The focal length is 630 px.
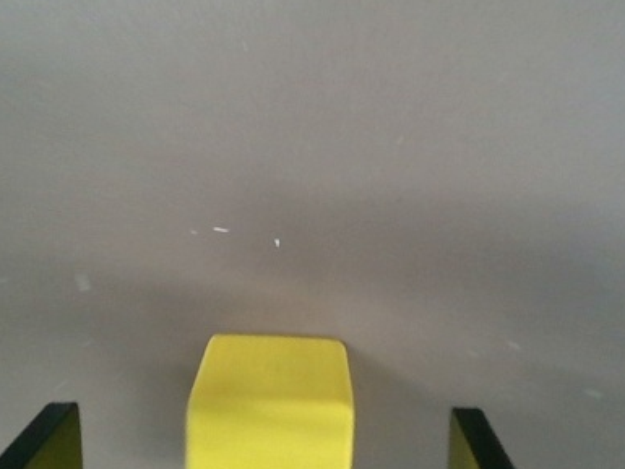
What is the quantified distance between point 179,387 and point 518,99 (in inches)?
6.24

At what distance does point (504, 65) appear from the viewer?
20.4cm

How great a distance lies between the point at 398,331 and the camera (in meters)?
0.230

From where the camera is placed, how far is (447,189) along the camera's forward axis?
0.216m

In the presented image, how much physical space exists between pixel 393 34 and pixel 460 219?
67mm

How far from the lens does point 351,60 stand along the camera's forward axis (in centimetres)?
20.5

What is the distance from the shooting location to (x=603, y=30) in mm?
201

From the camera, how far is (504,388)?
235mm

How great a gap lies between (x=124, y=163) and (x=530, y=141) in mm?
139

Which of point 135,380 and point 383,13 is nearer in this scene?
point 383,13

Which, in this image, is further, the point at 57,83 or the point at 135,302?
the point at 135,302

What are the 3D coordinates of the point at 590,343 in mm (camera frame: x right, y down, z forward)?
(101, 39, 230)

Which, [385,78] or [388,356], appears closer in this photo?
[385,78]

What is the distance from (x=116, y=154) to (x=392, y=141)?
0.094 metres

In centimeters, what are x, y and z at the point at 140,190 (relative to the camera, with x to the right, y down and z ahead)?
(-6.0, -1.5, 21.7)

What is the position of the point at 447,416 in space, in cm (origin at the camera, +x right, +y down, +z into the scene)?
(5.0, 6.7, 23.8)

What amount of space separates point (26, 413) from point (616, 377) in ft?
0.721

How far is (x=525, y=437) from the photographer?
240mm

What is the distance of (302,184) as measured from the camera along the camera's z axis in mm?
216

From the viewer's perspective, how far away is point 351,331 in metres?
0.230

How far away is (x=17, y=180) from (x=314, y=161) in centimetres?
10.3
